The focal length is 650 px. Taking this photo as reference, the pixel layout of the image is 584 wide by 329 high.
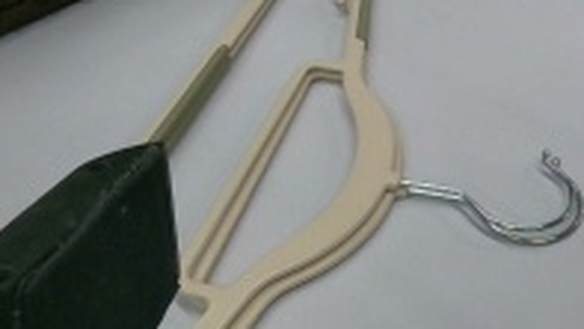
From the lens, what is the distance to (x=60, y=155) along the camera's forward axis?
343mm

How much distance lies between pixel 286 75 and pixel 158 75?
73 millimetres

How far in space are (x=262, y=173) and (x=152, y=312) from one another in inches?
8.65

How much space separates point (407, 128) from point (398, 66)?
0.052 m

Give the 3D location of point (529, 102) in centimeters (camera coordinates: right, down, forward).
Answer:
(12.3, -3.2, 32.1)

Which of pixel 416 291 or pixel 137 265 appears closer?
pixel 137 265

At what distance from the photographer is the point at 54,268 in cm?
7.1

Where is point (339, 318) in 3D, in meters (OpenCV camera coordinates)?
(0.019, 0.059, 0.250)

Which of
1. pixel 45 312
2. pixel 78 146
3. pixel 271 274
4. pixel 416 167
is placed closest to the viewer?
pixel 45 312

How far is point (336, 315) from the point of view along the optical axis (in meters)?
0.251

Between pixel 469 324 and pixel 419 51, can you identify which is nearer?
pixel 469 324

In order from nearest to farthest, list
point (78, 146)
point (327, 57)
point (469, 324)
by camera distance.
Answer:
1. point (469, 324)
2. point (78, 146)
3. point (327, 57)

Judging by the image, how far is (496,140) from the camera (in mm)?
304

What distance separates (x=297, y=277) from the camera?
26.3cm

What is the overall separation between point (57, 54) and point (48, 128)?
71 mm

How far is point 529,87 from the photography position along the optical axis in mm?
328

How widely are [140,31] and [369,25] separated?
14.3 centimetres

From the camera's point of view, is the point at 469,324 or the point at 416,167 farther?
the point at 416,167

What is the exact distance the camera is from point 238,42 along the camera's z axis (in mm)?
387

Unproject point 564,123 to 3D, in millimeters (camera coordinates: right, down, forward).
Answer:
(136, -20, 305)

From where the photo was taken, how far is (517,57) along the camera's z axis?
347 millimetres

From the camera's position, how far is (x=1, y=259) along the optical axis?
0.233 ft

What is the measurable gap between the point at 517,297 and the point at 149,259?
7.40 inches
